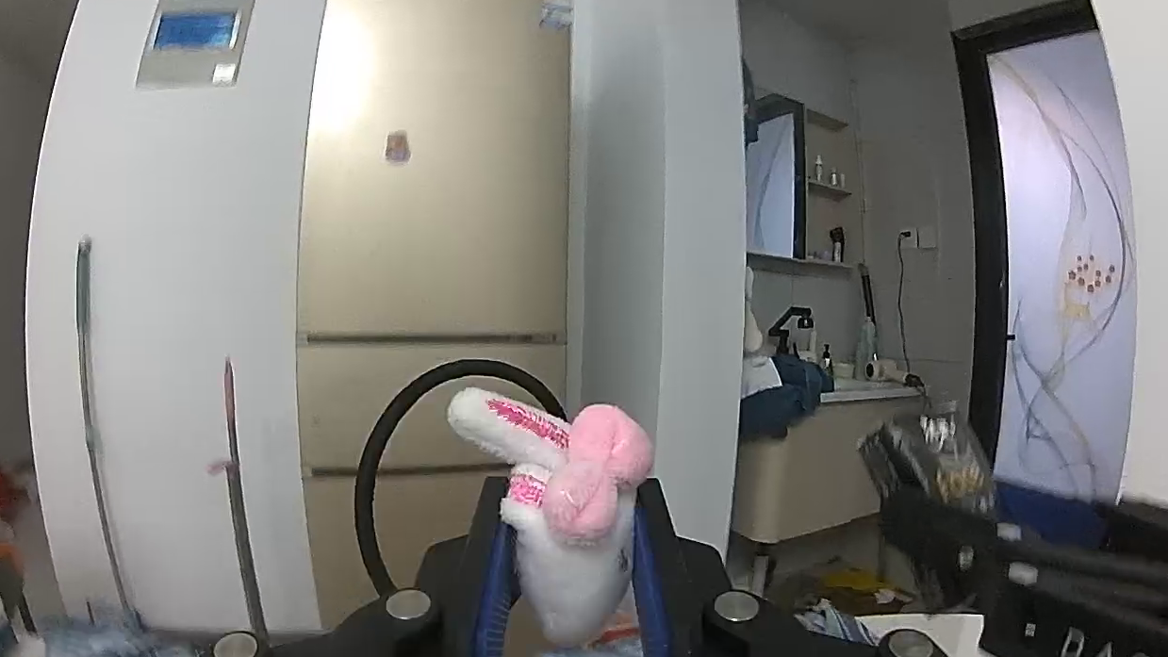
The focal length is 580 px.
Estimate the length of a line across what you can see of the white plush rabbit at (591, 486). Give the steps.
True size: about 3.1 cm
Endpoints: (507, 523), (651, 460)
Size in the image = sqrt((651 - 507)^2 + (523 - 460)^2) = 157 px
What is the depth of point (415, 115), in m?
1.014
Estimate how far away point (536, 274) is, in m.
1.123
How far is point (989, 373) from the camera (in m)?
1.611
